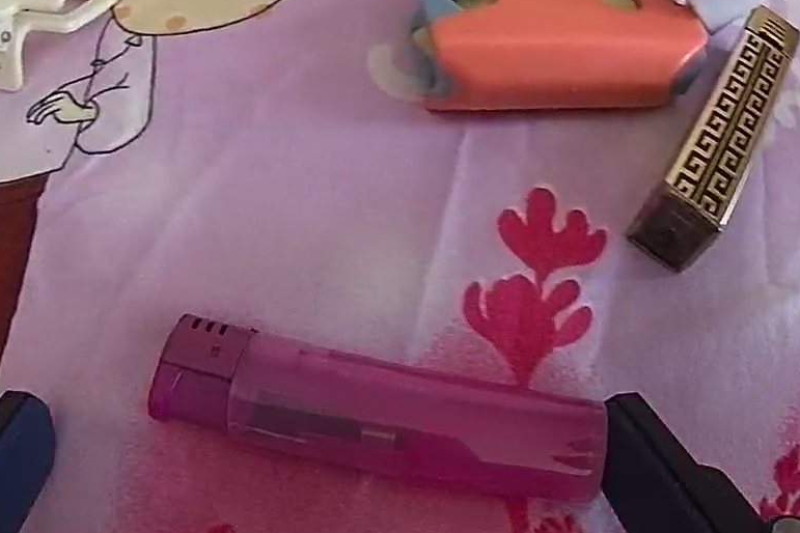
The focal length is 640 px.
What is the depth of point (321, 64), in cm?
14.9
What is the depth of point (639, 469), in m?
0.088
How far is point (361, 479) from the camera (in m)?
0.105
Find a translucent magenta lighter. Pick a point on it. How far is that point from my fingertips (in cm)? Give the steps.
Where the fingertips would meet: pixel (317, 383), depth ≈ 13.1 cm
Translucent magenta lighter: pixel (271, 390), depth ≈ 10.5 cm
Forward = object depth − fingertip depth = 10.5 − 13.1 = -2.6 cm
Right of the fingertips ≈ -0.8 cm
Down from the fingertips ≈ -0.6 cm
Straight-line distance = √(forward² + right² + down²) = √((-2.6)² + (-0.8)² + (-0.6)²) = 2.8 cm
